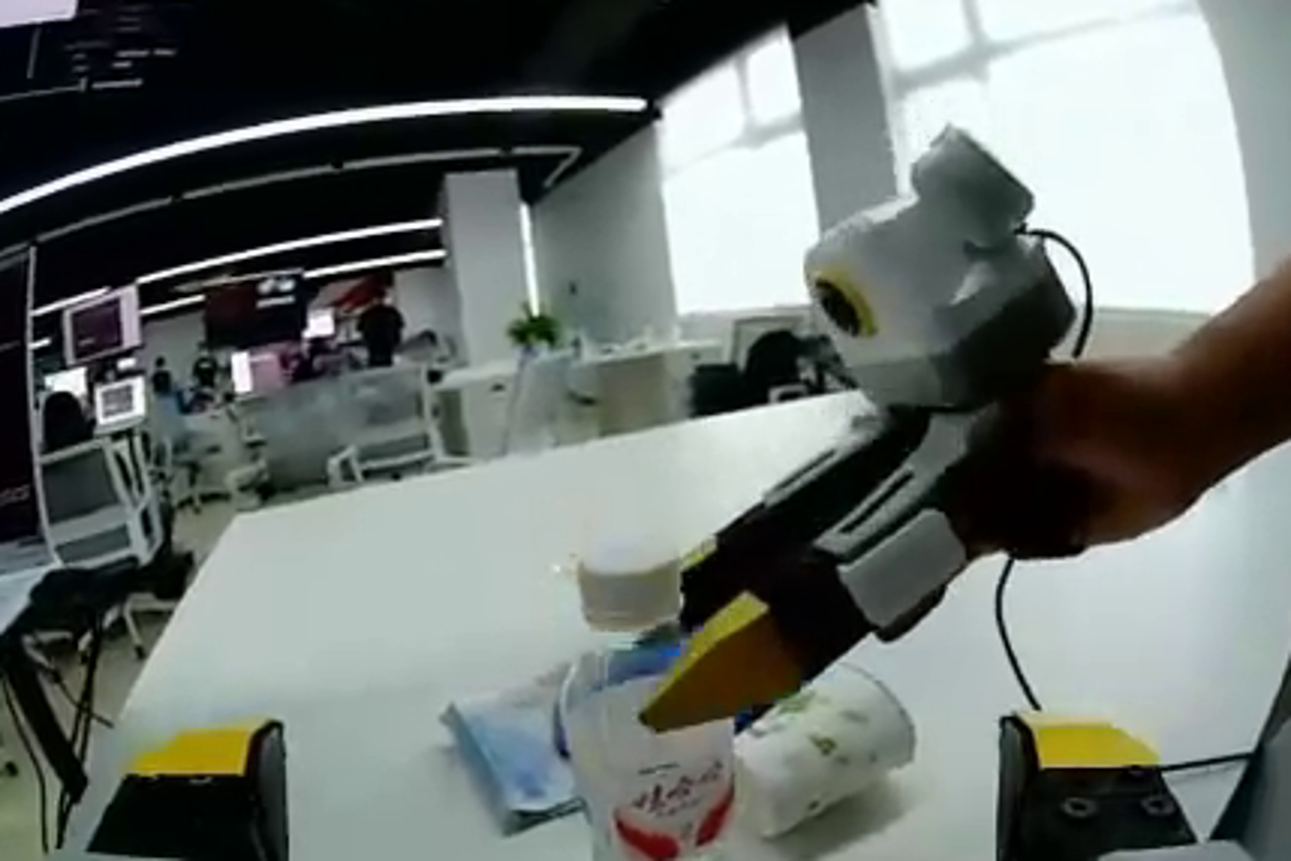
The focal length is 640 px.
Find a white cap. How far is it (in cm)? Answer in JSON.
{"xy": [630, 582], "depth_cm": 17.3}
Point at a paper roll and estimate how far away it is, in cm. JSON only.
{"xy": [832, 739], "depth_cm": 26.4}
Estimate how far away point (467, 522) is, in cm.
83.9
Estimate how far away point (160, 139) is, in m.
3.097
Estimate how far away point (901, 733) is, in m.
0.265
